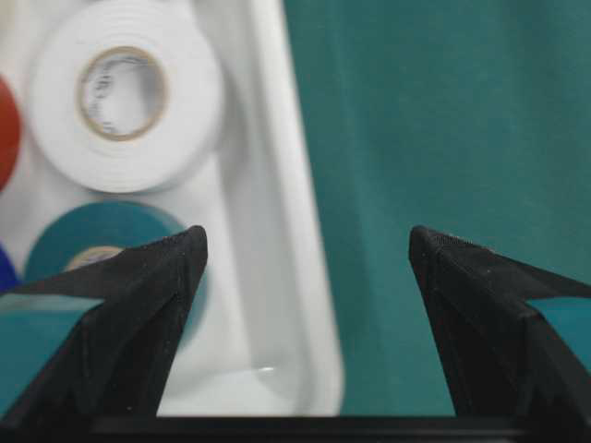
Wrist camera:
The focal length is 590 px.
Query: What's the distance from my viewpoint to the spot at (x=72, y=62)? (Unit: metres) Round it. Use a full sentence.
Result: As far as I can tell, the spot at (x=72, y=62) is 0.23 m from the camera.
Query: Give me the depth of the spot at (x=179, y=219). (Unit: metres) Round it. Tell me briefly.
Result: The depth of the spot at (x=179, y=219) is 0.24 m.
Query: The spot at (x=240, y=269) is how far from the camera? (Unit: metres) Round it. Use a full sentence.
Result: From the viewpoint of this photo, the spot at (x=240, y=269) is 0.24 m away.
